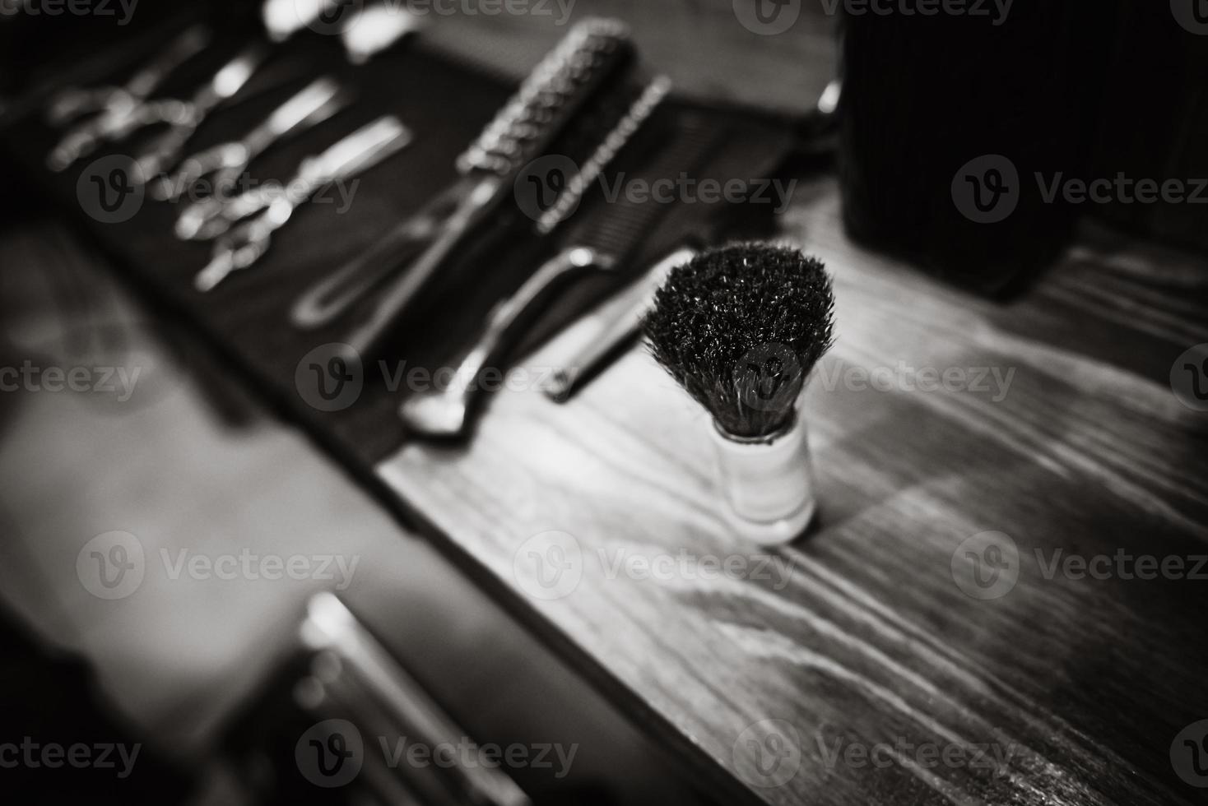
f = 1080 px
From the camera's point of view, which is nearer: pixel 1013,279 or the brush base?
the brush base

How far is the shaving brush from where the picture was taken? No need to be exact. Write numbers in words.
three hundred millimetres

What's the range from the camera to pixel 786,335? No need to be exact. Write numbers in words.
two hundred ninety-seven millimetres

I need to know: is pixel 806,148 over 1000 millimetres from the camera?
no

